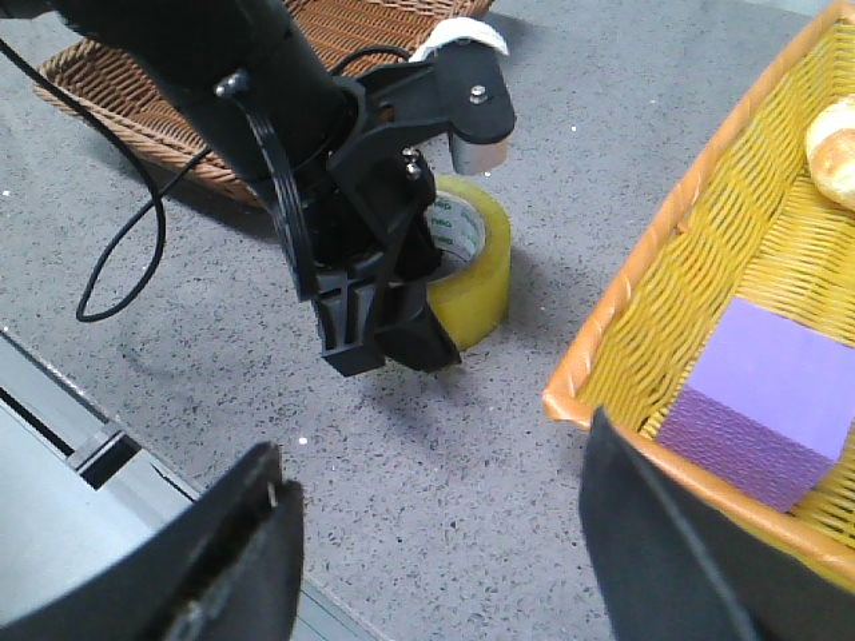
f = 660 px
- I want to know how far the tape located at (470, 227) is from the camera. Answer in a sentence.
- From where the picture was taken, the tape located at (470, 227) is about 15.7 inches away.
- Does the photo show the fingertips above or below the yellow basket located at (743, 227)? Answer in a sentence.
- The fingertips appear below the yellow basket located at (743, 227) in the photo.
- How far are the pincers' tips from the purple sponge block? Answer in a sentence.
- The purple sponge block sits 7.6 inches from the gripper's fingertips.
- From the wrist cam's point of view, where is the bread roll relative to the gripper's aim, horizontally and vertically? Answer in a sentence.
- Lining the jaws up with the bread roll requires a translation of 9.5 inches to the right and 0.9 inches up.
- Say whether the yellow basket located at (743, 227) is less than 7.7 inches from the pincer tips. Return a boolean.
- False
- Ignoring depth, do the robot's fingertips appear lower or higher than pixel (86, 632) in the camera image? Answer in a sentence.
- In the camera image, the robot's fingertips appear higher than pixel (86, 632).
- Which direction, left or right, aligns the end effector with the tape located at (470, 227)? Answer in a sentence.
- In this image, the tape located at (470, 227) sits on the gripper's right.
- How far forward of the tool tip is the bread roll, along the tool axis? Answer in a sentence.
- Only counting the approach direction, the bread roll is forward of the fingertip plane by 12.5 inches.
